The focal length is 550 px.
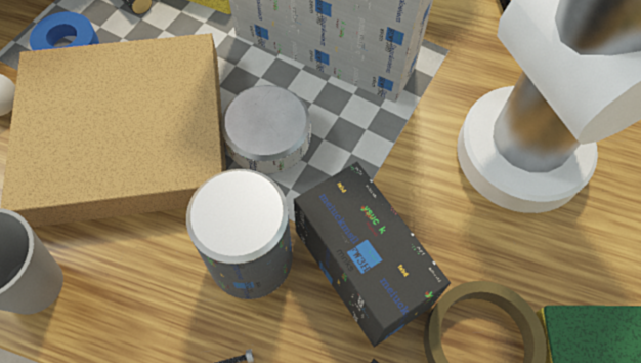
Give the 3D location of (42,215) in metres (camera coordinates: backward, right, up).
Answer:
(-0.494, -0.245, -0.030)

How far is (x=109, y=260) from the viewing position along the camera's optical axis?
0.500 m

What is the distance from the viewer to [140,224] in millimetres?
516

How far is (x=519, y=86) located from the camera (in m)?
0.453

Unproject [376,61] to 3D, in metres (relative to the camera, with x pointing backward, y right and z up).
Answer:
(-0.534, 0.054, 0.117)

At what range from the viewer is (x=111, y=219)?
0.517m

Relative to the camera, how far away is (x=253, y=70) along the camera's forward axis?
1.947 ft

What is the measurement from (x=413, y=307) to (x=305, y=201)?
0.381 ft

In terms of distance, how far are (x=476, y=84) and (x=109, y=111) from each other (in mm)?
375

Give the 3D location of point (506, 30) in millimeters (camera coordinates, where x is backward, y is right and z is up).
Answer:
(-413, 140, 114)

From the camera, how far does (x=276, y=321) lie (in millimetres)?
479

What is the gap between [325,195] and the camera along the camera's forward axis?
448mm

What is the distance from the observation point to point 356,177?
1.495 ft

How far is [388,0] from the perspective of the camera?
1.509 ft

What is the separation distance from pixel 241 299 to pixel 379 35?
0.873ft
